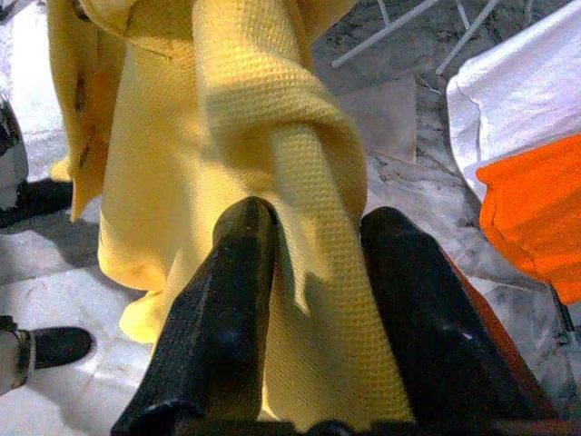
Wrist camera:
Along the viewing direction, how far away is the surface at column 379, row 256? (in cm) Just the number.
6.8
Need depth of the surface at column 102, row 256 from the camera. (in cm) Just the number.
19.0
I'd like the distance from the camera to the yellow shirt at pixel column 300, row 182. (in cm) Just the number.
7.4
